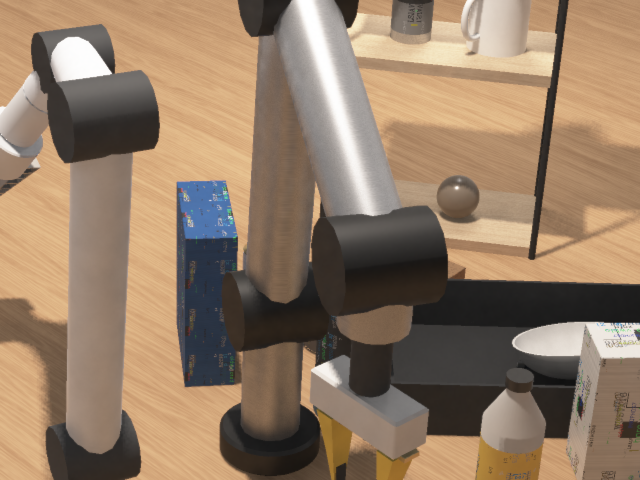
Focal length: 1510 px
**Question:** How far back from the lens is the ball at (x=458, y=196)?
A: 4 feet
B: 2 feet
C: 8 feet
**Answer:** C: 8 feet

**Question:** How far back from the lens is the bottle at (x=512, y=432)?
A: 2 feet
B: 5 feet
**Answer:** B: 5 feet

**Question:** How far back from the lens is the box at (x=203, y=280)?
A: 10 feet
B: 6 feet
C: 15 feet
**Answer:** B: 6 feet

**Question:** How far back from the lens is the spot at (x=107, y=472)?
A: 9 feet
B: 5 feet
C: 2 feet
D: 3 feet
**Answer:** B: 5 feet

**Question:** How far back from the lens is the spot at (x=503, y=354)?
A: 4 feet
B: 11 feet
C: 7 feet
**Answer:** C: 7 feet

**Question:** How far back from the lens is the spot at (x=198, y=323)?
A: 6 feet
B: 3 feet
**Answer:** A: 6 feet

